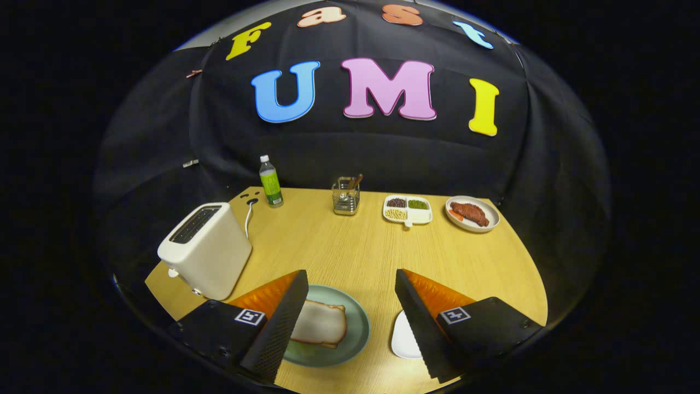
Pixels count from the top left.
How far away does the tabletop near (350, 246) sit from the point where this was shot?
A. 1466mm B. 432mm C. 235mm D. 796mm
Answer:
B.
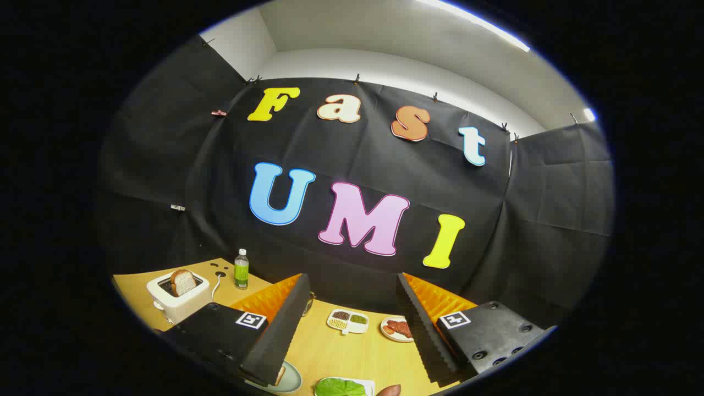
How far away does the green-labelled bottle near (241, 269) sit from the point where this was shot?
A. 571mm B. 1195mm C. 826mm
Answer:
A.
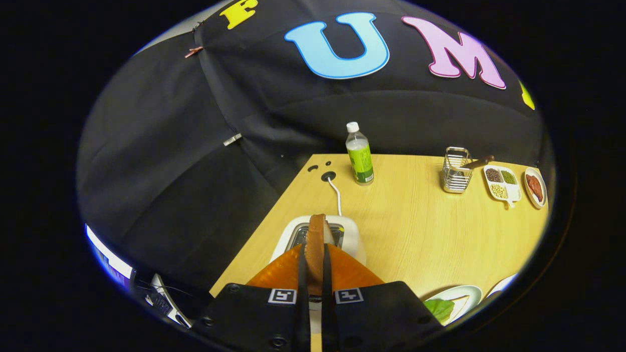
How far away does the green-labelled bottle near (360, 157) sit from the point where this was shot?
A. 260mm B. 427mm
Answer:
B.
